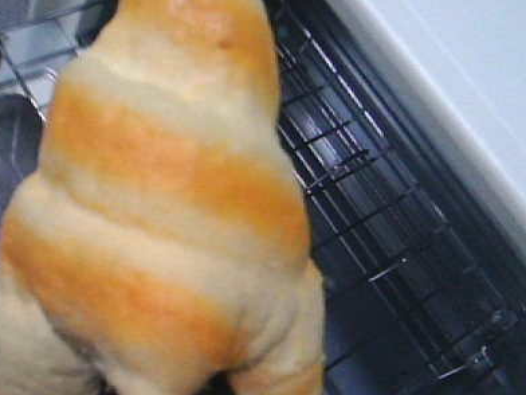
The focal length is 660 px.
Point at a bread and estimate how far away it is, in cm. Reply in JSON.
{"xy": [154, 270], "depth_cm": 10.4}
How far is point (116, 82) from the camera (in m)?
0.114
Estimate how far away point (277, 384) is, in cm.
12.6
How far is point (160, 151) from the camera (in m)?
0.109
